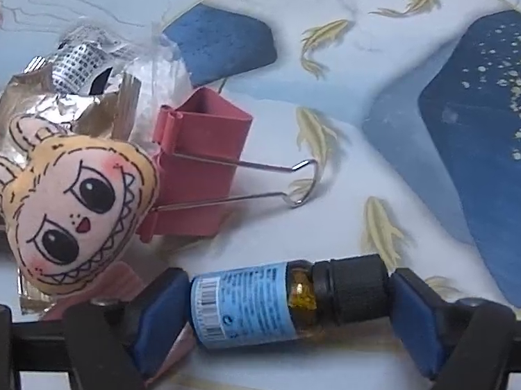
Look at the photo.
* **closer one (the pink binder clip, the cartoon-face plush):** The cartoon-face plush.
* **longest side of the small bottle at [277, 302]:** 2.1 inches.
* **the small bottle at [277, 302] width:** 0.9 inches.
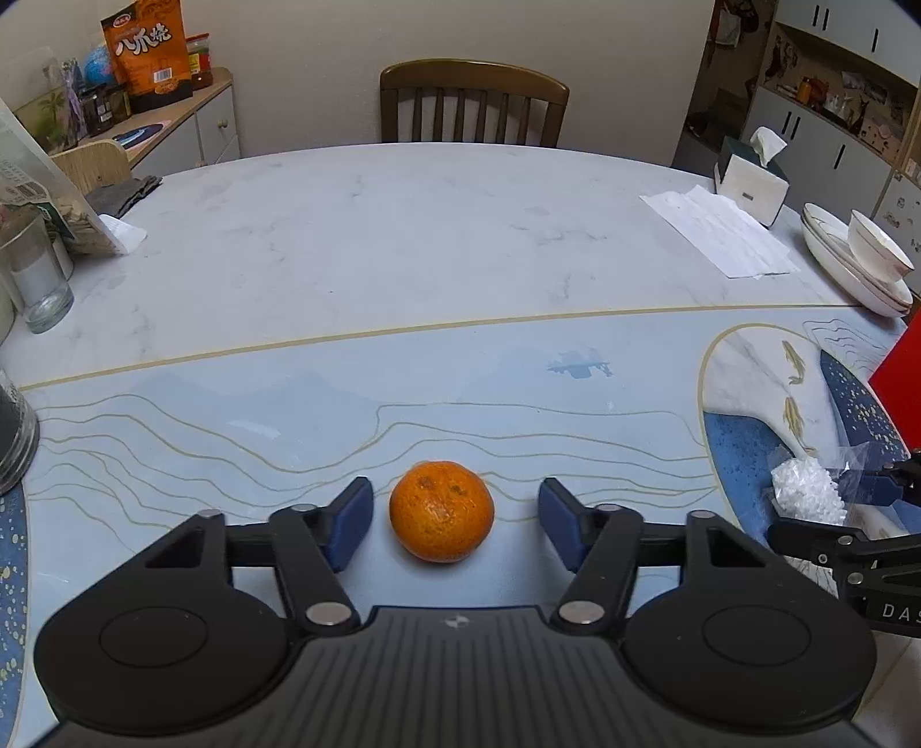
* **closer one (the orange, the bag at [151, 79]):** The orange.
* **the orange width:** 1.4 inches.
